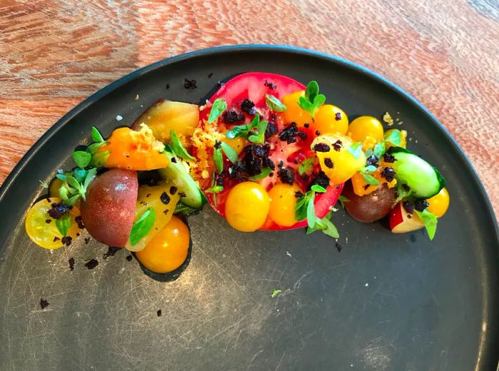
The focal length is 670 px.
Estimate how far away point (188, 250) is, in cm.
34.1
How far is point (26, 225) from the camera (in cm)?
32.4
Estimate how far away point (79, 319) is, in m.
0.33
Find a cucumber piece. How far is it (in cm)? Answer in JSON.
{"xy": [416, 173], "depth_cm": 32.7}
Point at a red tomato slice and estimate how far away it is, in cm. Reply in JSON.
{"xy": [277, 149], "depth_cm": 32.5}
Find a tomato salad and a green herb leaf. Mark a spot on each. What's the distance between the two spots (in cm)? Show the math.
Tomato salad: at (237, 173), depth ≈ 32.0 cm
Green herb leaf: at (142, 226), depth ≈ 30.5 cm
Difference in the image plane ≈ 5.0 cm
Depth difference = 32.0 - 30.5 = 1.5 cm
Total distance = √(difference in the image plane² + depth difference²) = √(5.0² + 1.5²) = 5.2 cm
